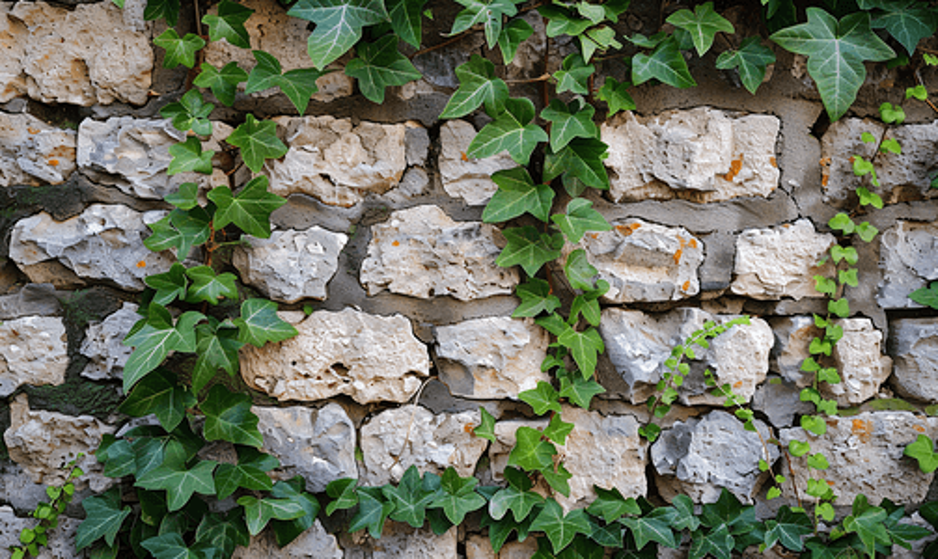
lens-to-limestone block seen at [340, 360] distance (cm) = 59
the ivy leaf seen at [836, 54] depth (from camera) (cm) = 56
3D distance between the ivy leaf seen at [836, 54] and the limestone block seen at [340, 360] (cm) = 50
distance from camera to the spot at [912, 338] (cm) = 60
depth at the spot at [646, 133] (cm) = 59
